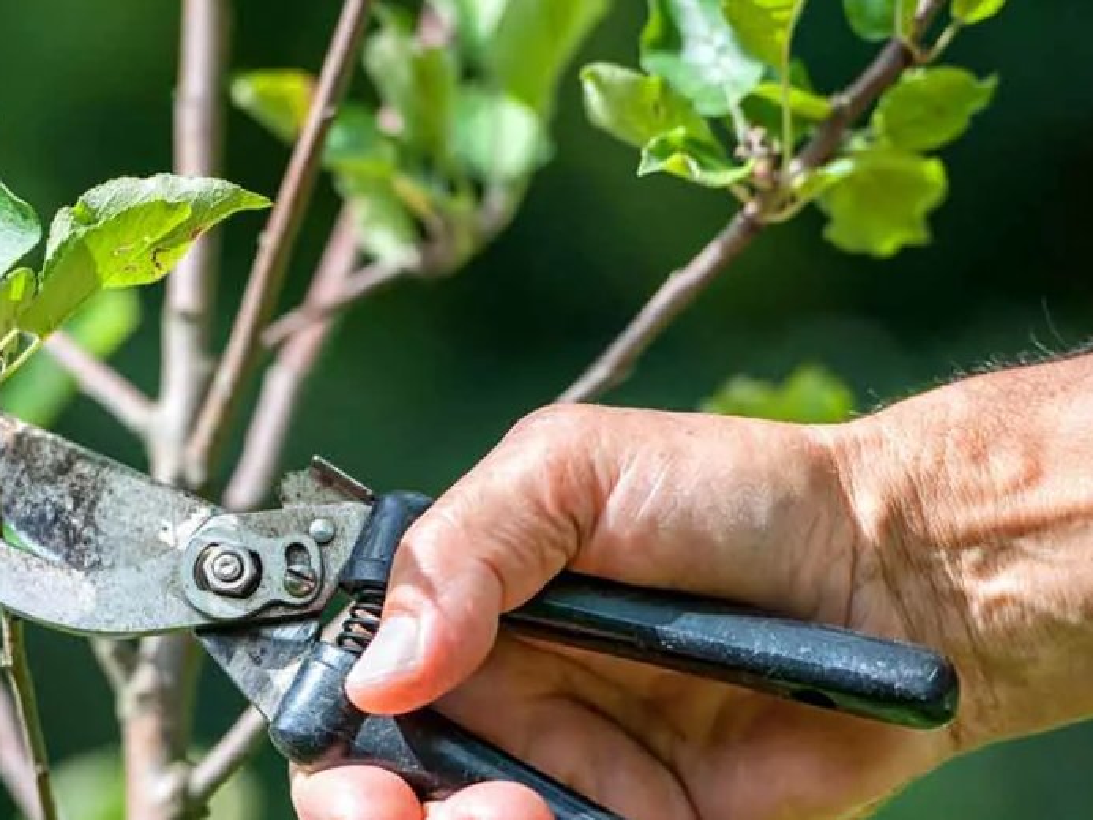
From the lens, the scratched metal blade at <43, 571> is about 645 millimeters away.
The segment joining the pruning shears at <350, 547> and the scratched metal blade at <43, 571> has a length of 65 millimeters.
The pruning shears sits 675 millimeters from the camera.
